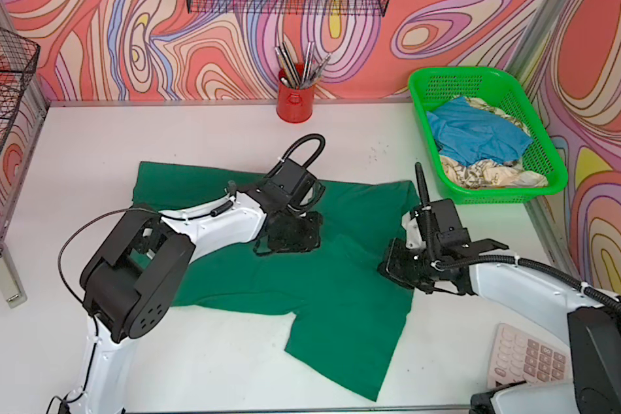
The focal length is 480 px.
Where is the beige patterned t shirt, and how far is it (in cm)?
(480, 174), 104.3 cm
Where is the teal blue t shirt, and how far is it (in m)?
(464, 132), 1.110 m
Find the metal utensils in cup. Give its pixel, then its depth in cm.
(297, 75), 117.6 cm
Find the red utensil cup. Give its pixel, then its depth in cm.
(294, 104), 116.3 cm
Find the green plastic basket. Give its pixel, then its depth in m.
(487, 137), 1.087 m
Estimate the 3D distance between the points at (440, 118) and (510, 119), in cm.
17.1
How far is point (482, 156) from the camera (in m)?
1.082
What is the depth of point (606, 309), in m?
0.479
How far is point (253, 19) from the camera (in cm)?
111.4
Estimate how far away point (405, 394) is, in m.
0.804
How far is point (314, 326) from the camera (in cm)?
86.3
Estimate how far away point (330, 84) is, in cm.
124.9
